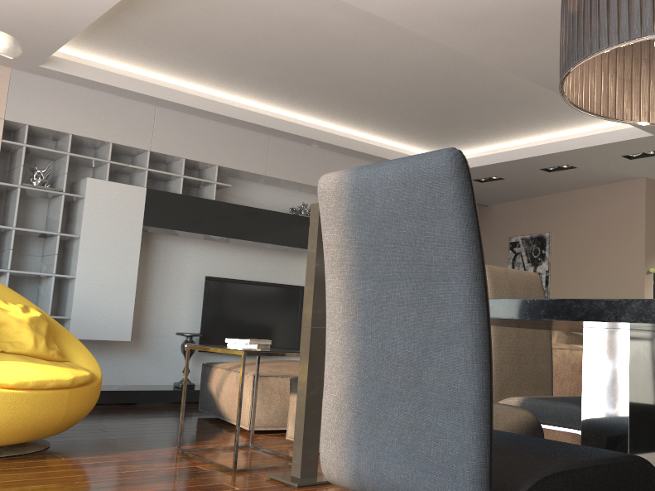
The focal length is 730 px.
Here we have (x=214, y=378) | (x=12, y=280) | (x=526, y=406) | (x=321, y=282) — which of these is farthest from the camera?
(x=12, y=280)

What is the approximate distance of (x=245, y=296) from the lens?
7.08 meters

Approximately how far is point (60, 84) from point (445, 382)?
5.53 meters

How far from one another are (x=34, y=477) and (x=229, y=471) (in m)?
0.82

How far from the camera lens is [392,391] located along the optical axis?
1186mm

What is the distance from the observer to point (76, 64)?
5.78 meters

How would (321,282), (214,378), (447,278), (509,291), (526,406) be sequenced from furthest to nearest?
(214,378)
(321,282)
(509,291)
(526,406)
(447,278)

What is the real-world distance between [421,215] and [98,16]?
4031mm

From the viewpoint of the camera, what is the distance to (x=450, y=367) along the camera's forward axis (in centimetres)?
109

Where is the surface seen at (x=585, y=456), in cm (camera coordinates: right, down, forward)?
(44, 36, 122)

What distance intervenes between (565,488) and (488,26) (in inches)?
139

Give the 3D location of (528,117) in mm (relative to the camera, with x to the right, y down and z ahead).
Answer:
(1822, -1156, 6450)

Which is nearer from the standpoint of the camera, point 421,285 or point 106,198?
point 421,285

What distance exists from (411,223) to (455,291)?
0.14m

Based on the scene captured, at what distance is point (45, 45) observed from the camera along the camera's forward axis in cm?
517

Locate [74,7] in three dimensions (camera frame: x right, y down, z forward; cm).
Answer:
(-151, -142, 449)

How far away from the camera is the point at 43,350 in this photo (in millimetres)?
4139

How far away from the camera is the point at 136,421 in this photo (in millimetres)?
5019

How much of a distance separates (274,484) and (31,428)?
3.99ft

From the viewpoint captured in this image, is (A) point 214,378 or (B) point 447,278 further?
(A) point 214,378

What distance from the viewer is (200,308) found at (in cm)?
695

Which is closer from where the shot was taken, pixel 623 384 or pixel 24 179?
pixel 623 384

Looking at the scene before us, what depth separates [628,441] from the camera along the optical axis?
152 centimetres
